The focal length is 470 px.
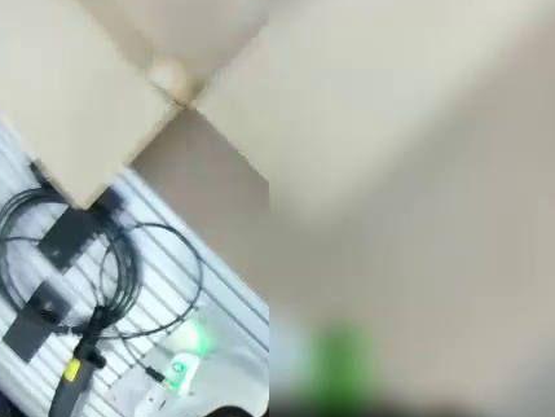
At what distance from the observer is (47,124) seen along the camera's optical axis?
344mm

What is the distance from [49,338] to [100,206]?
0.789 ft

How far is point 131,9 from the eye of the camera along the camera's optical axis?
1.353 ft

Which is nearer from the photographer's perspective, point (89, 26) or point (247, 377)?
point (89, 26)

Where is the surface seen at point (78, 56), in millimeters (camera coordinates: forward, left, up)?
(325, 156, 118)

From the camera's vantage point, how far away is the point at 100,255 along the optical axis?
2.020 ft

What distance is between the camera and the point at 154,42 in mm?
420

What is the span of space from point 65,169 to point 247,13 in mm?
219

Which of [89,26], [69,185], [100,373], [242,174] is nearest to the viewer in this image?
[89,26]

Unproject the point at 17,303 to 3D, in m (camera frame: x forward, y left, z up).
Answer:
(0.619, 0.399, -0.140)

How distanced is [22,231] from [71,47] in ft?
1.278

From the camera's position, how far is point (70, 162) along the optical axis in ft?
1.153

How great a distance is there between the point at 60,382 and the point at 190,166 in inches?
17.24

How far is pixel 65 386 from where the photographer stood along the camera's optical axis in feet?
2.045

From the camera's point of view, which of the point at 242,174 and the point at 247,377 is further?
the point at 247,377

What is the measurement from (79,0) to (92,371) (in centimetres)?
51.7

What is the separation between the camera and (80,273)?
622 millimetres

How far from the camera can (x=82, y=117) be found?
339 millimetres

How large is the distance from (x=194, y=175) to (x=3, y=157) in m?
0.356

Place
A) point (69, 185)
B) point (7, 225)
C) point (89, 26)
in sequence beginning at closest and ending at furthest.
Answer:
point (89, 26)
point (69, 185)
point (7, 225)

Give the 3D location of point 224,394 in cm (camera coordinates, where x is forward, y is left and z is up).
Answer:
(56.4, 7.1, -23.9)

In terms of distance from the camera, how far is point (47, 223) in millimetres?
607

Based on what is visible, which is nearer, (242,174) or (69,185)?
(69,185)
